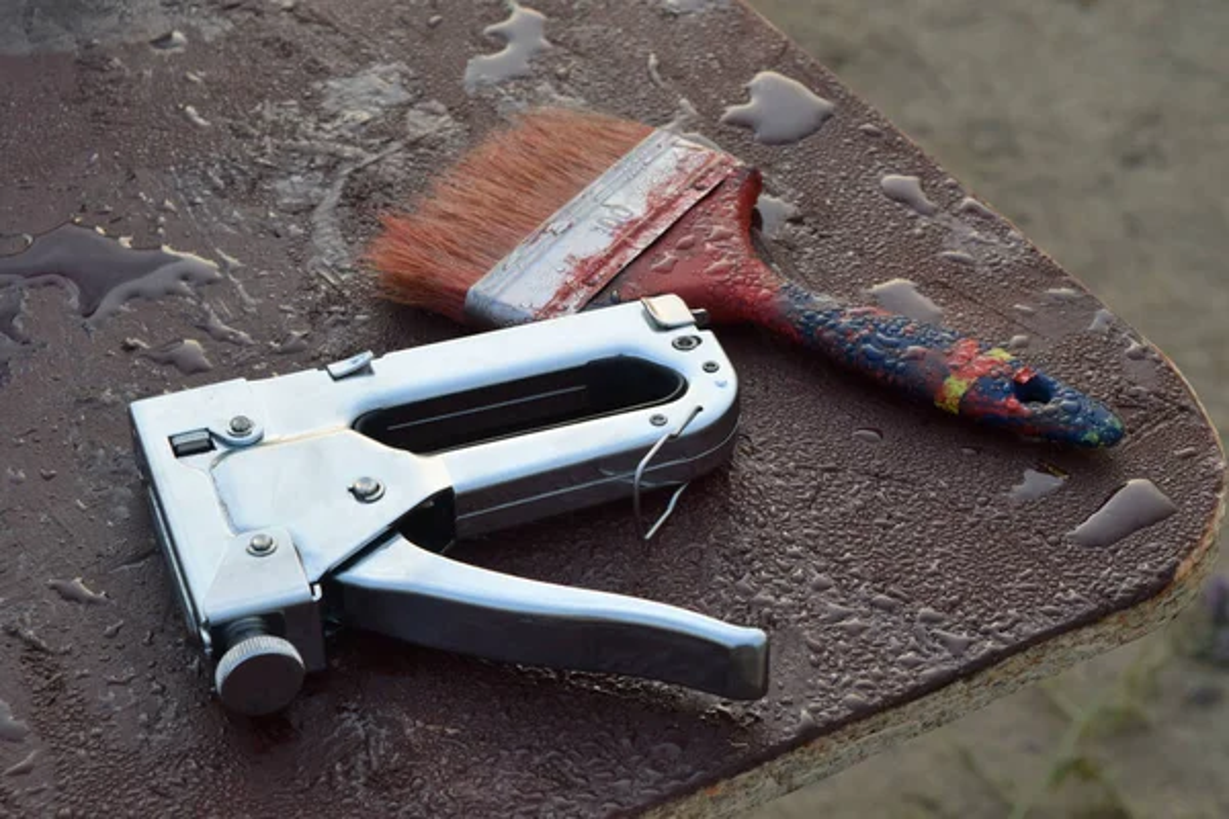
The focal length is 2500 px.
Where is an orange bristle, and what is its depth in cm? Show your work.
Position in the image: (494, 203)
Edges: (382, 287), (613, 117)
Size in pixels = sqrt((613 - 382)^2 + (287 - 117)^2) = 287 px
Actual size: about 8.5 cm
Distance = focal length * actual size / size in pixels = 2500 * 8.5 / 287 = 74.0 cm
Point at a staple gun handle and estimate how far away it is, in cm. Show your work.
Position in the image: (547, 621)
Edges: (334, 580), (765, 666)
Size in pixels = sqrt((765 - 334)^2 + (666 - 580)^2) = 439 px
Actual size: about 10.7 cm
Distance = focal length * actual size / size in pixels = 2500 * 10.7 / 439 = 60.9 cm
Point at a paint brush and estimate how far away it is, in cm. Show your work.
Position in the image: (681, 244)
Edges: (435, 183), (1117, 422)
Size in pixels = sqrt((1117 - 435)^2 + (422 - 183)^2) = 723 px
Actual size: about 20.8 cm
Distance = focal length * actual size / size in pixels = 2500 * 20.8 / 723 = 71.9 cm
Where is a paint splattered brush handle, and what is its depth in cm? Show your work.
Position in the image: (855, 330)
Edges: (654, 244), (1117, 441)
Size in pixels = sqrt((1117 - 654)^2 + (441 - 244)^2) = 503 px
Actual size: about 14.0 cm
Distance = focal length * actual size / size in pixels = 2500 * 14.0 / 503 = 69.6 cm
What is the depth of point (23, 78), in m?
0.800
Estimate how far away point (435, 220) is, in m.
0.740
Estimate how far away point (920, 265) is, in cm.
74.8
